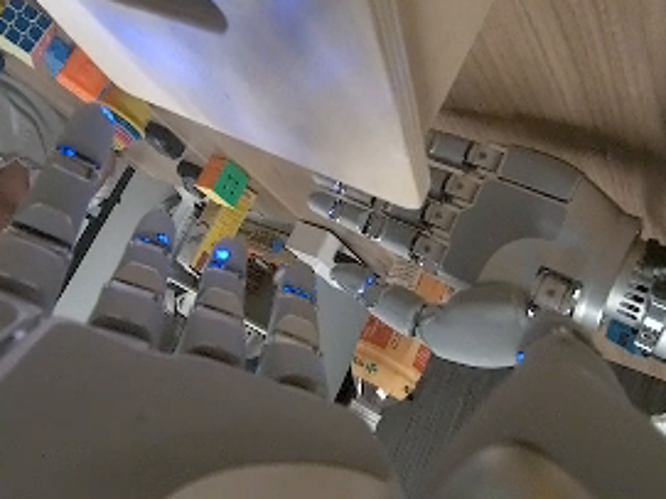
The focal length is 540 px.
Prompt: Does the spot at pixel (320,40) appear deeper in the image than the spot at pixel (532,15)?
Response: No.

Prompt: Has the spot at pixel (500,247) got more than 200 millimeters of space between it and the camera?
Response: Yes.

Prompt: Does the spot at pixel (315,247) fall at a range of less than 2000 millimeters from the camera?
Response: Yes.

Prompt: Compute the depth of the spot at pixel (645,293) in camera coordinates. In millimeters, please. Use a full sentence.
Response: The spot at pixel (645,293) sits 272 millimeters from the camera.

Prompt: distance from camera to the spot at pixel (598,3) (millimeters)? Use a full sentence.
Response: Looking through the camera, the spot at pixel (598,3) is about 237 millimeters away.

